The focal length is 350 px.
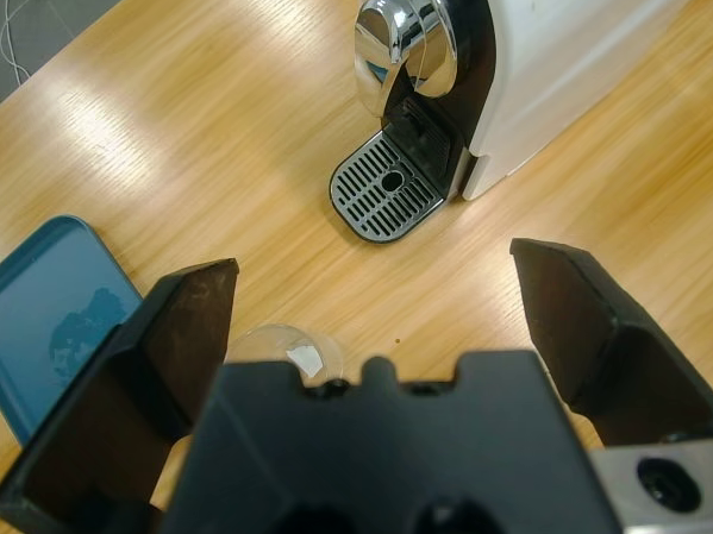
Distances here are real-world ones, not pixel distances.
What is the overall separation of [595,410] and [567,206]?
274 millimetres

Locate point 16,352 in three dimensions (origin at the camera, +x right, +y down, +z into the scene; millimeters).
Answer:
(-332, 84, 345)

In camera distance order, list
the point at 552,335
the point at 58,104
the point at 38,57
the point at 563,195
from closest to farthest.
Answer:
the point at 552,335
the point at 563,195
the point at 58,104
the point at 38,57

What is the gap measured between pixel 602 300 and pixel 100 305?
1.310 feet

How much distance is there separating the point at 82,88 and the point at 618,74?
0.504 m

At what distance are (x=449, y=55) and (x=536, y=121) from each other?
101 mm

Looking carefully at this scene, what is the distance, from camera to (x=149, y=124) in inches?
14.53

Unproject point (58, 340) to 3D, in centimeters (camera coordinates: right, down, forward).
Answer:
(-28.4, 7.1, 34.1)

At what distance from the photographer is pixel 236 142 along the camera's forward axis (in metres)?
0.354

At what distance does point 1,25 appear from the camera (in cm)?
142.2

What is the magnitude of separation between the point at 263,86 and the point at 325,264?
0.623 feet

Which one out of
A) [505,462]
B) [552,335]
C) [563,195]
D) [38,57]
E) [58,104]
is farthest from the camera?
[38,57]

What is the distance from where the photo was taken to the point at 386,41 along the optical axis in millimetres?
154

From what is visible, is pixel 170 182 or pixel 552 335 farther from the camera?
pixel 170 182

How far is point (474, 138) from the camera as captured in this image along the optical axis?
0.195 metres

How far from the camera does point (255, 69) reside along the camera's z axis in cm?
36.5

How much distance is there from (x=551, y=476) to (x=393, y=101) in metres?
0.186

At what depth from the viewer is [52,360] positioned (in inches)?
13.32

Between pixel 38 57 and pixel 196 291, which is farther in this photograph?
pixel 38 57

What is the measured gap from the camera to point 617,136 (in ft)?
1.021

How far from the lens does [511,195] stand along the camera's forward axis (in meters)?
0.314

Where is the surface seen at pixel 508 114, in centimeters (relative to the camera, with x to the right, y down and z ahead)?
(7.8, -7.7, 18.1)

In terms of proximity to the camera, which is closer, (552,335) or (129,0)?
(552,335)
